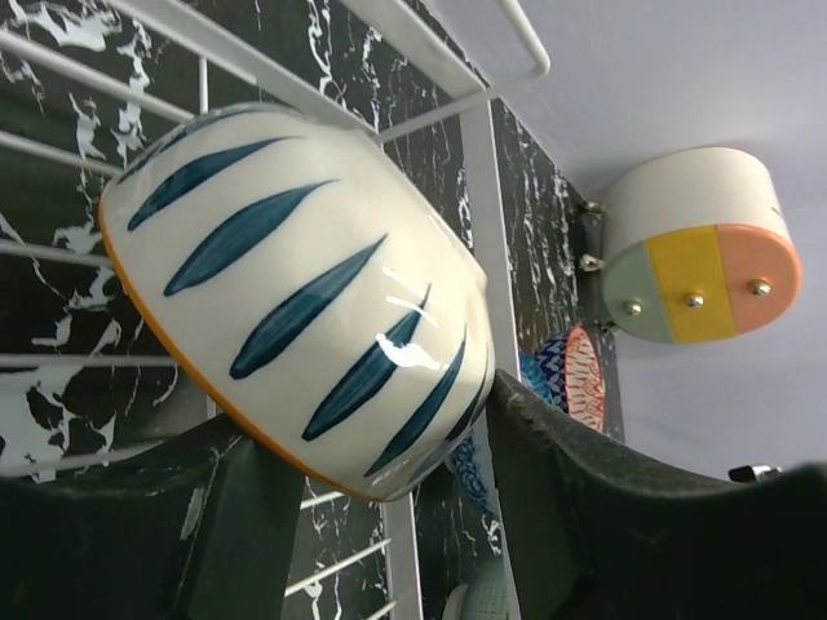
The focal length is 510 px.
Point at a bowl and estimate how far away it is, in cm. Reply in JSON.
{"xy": [305, 284], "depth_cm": 9.0}
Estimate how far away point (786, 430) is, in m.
0.758
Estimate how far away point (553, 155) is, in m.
0.686
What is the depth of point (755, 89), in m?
0.572
